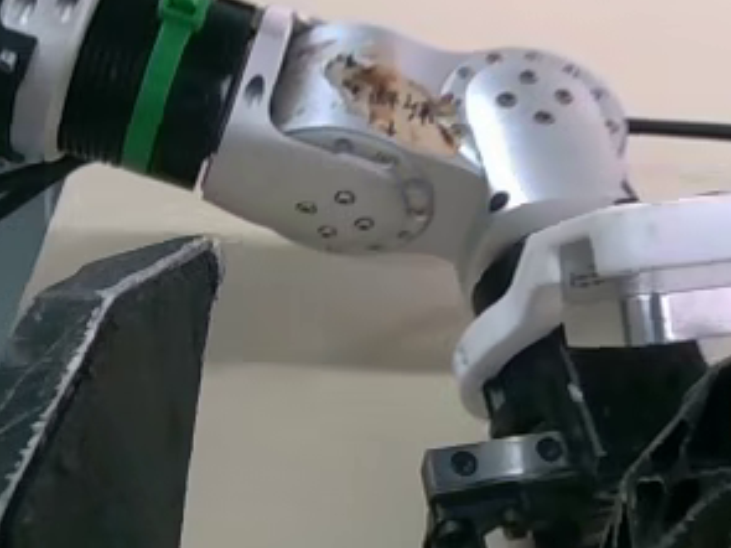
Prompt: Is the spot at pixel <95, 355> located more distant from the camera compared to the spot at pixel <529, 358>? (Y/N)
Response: N

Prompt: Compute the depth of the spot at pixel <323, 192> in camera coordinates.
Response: About 26.1 centimetres

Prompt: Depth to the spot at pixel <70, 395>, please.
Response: About 7.1 centimetres

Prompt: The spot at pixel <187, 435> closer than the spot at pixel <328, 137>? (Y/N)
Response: Y

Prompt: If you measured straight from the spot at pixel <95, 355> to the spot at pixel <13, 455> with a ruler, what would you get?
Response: About 1.1 centimetres

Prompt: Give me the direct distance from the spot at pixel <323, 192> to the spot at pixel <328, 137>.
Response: About 1.7 centimetres

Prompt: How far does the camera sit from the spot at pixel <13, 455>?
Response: About 6.6 centimetres

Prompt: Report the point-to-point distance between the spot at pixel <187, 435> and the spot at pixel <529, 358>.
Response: About 12.7 centimetres

